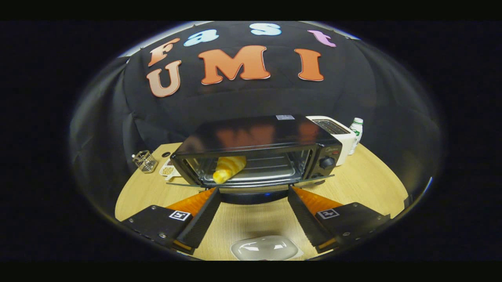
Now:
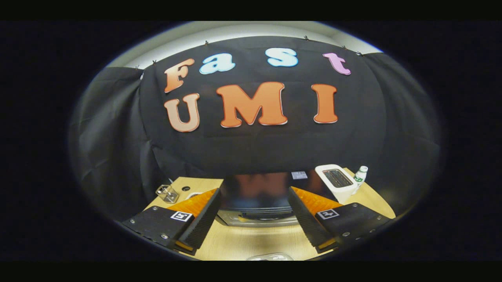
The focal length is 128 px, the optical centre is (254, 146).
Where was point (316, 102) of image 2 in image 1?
[300, 62]
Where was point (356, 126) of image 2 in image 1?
[345, 88]
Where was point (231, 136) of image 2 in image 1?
[212, 93]
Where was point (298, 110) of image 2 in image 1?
[281, 66]
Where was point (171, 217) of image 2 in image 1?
on the gripper
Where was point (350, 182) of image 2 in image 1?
[347, 132]
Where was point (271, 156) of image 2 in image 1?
[255, 114]
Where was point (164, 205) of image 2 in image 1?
[145, 175]
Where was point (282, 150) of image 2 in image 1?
[266, 107]
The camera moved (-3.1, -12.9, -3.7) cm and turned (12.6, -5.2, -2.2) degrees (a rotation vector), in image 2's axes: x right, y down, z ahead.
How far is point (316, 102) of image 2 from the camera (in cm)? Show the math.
In image 1: (300, 62)
Lens distortion: too large to triangulate
Estimated depth ≈ 66.5 cm
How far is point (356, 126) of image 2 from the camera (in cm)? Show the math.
In image 1: (345, 88)
Lens distortion: too large to triangulate
Estimated depth ≈ 68.9 cm
